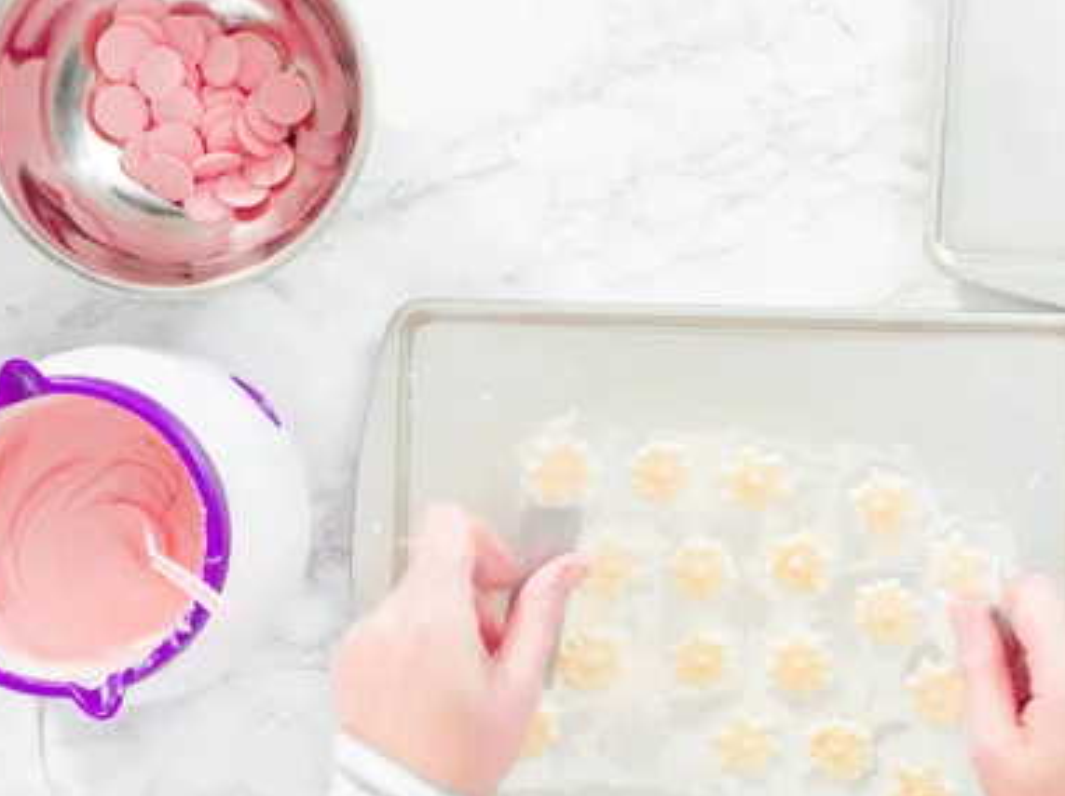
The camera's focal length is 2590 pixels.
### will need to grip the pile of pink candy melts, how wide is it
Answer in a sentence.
From the image, the width of the pile of pink candy melts is estimated at 10.8 cm.

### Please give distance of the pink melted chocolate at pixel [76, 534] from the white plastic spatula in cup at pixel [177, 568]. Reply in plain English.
Straight-line distance, the pink melted chocolate at pixel [76, 534] to the white plastic spatula in cup at pixel [177, 568]: 7.1 cm.

